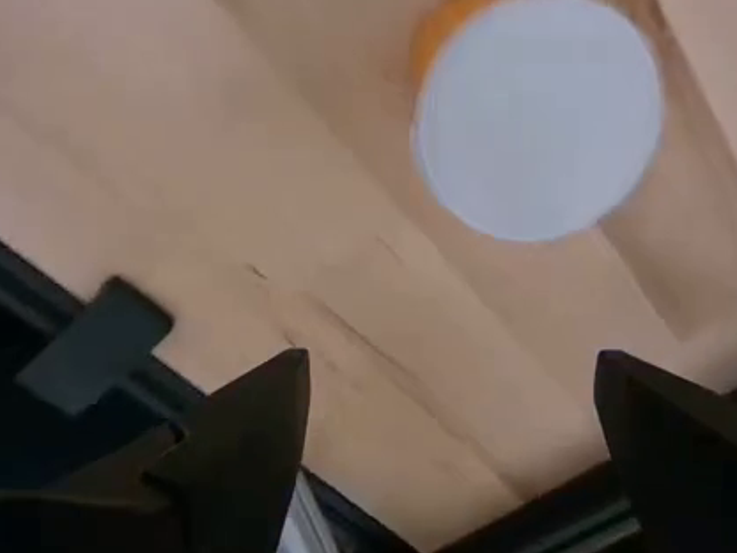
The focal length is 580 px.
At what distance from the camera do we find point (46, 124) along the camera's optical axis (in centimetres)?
16.9

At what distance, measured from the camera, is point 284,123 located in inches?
6.61

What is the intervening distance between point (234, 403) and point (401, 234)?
0.366ft

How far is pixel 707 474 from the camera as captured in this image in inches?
2.83

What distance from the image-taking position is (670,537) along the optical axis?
3.17 inches

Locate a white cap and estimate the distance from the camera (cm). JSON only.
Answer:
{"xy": [537, 114], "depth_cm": 10.4}

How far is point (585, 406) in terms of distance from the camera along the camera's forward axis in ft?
0.719

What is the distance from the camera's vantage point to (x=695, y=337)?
0.203 meters

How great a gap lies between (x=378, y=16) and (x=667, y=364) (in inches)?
6.26

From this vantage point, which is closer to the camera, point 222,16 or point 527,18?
point 527,18

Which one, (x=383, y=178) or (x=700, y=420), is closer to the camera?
(x=700, y=420)

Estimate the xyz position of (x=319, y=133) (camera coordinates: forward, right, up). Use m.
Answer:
(0.169, -0.014, 0.041)

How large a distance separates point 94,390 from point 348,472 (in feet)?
0.332

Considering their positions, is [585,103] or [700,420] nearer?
[700,420]

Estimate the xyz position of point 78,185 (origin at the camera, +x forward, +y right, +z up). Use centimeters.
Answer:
(17.8, -8.6, 2.7)

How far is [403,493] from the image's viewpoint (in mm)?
243

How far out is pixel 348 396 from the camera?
0.218 meters

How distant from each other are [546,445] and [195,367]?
13.9 cm
